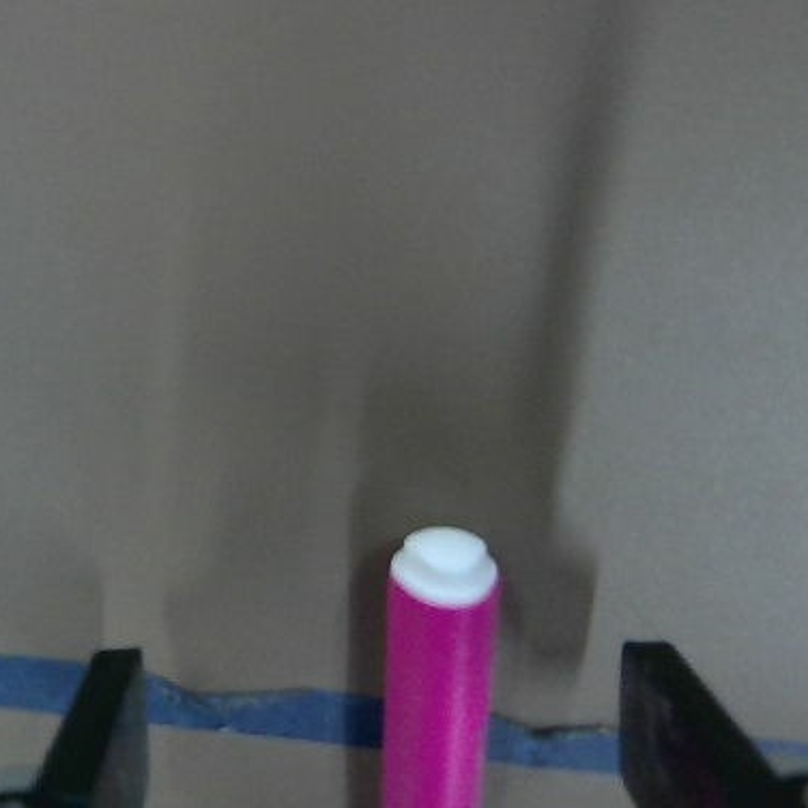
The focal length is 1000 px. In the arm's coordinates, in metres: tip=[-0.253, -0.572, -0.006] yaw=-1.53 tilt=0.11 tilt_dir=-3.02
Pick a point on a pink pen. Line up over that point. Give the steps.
Pink pen: pixel (441, 585)
Spot straight below the gripper: (378, 686)
Error right in the picture ≈ 0.008 m
Error up in the picture ≈ 0.024 m
Picture right, in the arm's axes = (cos(yaw), sin(yaw)) = (cos(-1.53), sin(-1.53)) = (0.041, -0.999)
Picture up, in the arm's axes = (-sin(yaw), cos(yaw)) = (0.999, 0.041)
Move = error right * picture right + error up * picture up = 0.008 * (0.041, -0.999) + 0.024 * (0.999, 0.041) = (0.024, -0.007) m
Goal = tip + move = (-0.253, -0.572) + (0.024, -0.007) = (-0.229, -0.579) m
Length of the move = sqrt(0.024^2 + (-0.007)^2) = 0.025 m
Lined up to begin with (within 0.02 m)? 0.025 >= 0.02, so no
